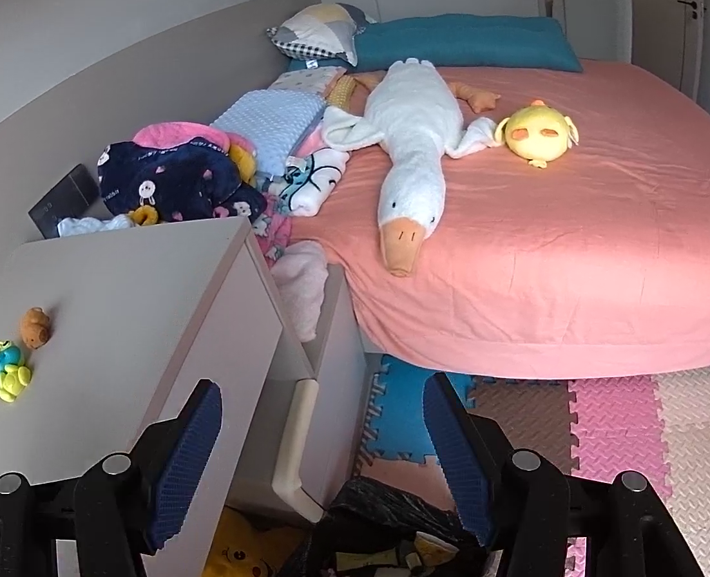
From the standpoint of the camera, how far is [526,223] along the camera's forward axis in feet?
2.506

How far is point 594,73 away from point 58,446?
85.09 inches

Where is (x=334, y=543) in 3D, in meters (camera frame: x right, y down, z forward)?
(-0.033, 0.544, 0.719)

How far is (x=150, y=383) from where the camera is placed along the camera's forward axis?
0.278 m

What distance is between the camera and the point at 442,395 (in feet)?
0.344

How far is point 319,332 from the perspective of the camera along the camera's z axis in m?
0.719

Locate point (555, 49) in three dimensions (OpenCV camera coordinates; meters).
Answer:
(0.952, -1.085, 1.414)

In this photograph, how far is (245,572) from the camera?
665mm

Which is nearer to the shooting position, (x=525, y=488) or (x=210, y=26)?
(x=525, y=488)

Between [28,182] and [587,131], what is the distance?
56.79 inches

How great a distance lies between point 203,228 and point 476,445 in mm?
400

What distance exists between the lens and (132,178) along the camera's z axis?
0.632 meters

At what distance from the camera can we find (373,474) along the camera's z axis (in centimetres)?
90.9

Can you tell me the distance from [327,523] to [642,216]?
0.942m

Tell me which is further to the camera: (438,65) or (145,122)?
(438,65)

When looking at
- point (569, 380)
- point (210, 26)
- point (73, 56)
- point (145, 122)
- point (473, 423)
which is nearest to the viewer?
point (473, 423)

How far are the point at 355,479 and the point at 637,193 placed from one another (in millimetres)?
921

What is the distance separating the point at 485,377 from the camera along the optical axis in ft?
3.396

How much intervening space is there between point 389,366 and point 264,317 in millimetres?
712

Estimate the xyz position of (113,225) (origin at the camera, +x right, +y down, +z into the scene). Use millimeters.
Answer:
(-378, -99, 537)

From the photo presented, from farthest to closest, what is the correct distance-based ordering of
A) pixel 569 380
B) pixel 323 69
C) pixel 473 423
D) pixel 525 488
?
pixel 323 69, pixel 569 380, pixel 473 423, pixel 525 488

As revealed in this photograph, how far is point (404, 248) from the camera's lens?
73.3cm
